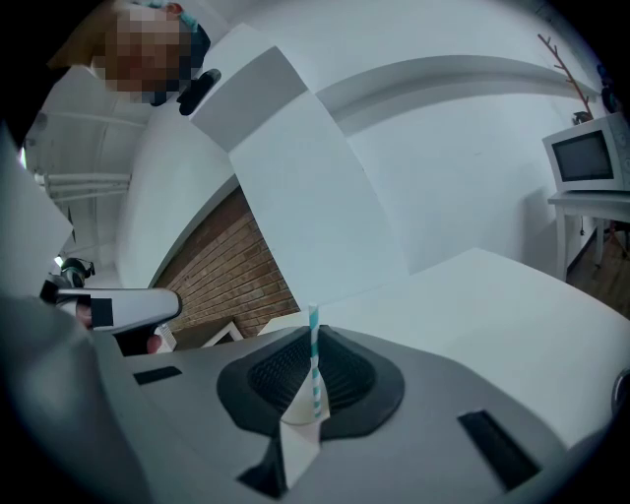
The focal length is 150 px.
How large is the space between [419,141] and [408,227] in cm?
36.2

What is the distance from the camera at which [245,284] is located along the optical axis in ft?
2.715

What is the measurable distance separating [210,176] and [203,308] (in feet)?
3.440

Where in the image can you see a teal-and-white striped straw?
(313, 347)

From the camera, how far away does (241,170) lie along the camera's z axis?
48.8cm

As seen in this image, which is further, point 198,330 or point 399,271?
point 198,330

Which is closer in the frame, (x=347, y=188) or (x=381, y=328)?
(x=381, y=328)

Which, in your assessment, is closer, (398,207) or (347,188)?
(347,188)

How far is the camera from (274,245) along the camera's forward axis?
0.513m

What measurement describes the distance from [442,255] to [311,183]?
0.593 metres

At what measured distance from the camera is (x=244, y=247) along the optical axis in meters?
0.774

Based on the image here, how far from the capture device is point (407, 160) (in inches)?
18.80

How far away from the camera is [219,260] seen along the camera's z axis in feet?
2.795

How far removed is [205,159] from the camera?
58.5 cm

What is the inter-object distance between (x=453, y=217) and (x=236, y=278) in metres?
1.146

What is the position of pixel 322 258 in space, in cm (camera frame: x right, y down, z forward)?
(2.0, 2.6, 46.6)

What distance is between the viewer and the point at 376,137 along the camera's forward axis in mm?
487

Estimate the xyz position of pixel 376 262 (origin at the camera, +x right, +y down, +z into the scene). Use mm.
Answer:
(178, 36, 419)

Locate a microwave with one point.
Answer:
(590, 158)
